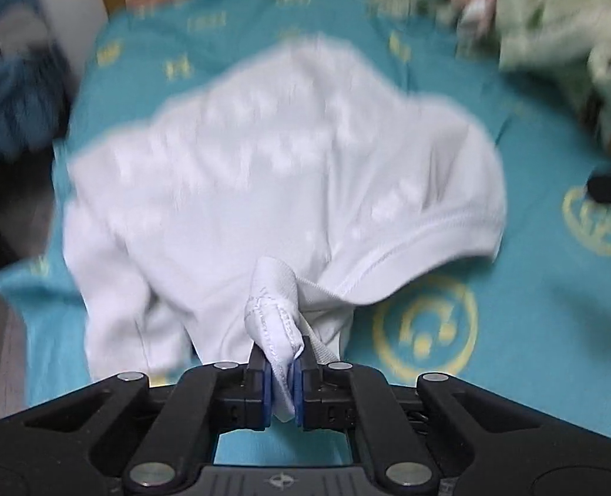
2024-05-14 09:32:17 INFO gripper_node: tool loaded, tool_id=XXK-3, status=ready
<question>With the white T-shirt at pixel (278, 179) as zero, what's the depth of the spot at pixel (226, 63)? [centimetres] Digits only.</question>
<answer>27.7</answer>
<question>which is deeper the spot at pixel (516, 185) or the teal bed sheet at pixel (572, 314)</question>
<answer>spot at pixel (516, 185)</answer>
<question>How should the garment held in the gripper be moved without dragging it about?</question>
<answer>Keep a firm hold on the pinched fabric and lift it slowly so the rest hangs free.</answer>
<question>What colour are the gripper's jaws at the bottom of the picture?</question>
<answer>Mostly black</answer>
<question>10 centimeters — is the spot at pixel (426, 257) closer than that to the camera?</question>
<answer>no</answer>
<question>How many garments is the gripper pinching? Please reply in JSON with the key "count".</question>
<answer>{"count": 1}</answer>
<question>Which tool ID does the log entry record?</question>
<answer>The log entry records the tool ID XXK-3.</answer>
